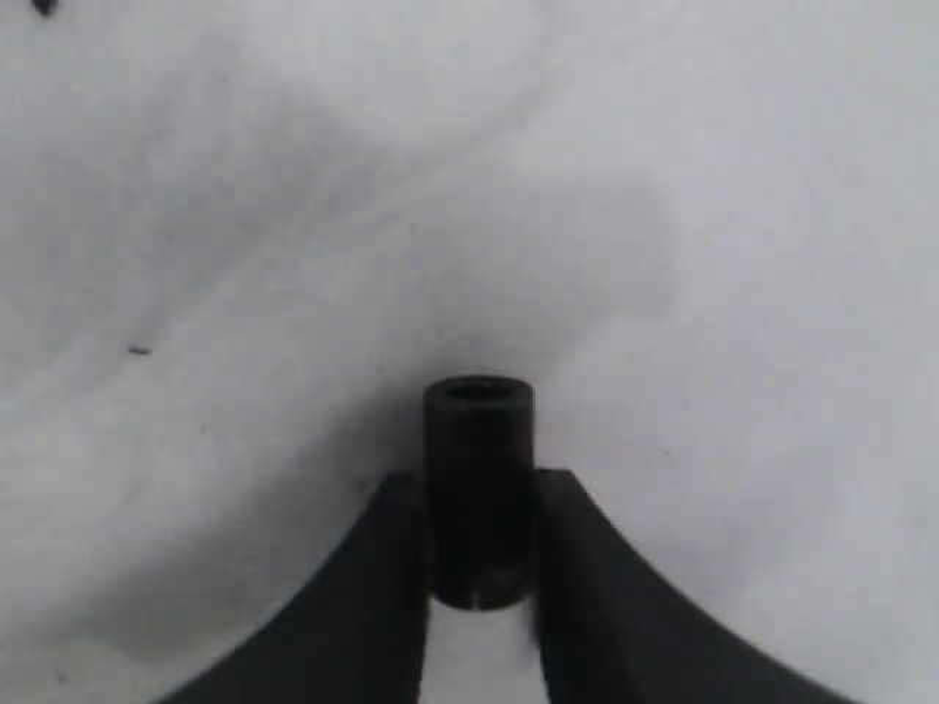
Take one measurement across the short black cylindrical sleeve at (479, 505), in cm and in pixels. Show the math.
Physical size ≈ 3.6 cm
Endpoints: (477, 375), (481, 610)
Size in pixels = √((481 − 477)² + (610 − 375)²) = 235 px
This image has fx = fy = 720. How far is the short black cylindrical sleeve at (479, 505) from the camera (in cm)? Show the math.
Distance from the camera = focal length × physical size ÷ size in pixels = 720 × 3.6 ÷ 235 = 11.0 cm
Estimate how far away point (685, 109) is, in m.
0.147
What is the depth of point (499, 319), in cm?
13.3
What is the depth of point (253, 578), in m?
0.117
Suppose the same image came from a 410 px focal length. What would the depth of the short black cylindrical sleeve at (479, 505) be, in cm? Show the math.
Distance from the camera = focal length × physical size ÷ size in pixels = 410 × 3.6 ÷ 235 = 6.3 cm
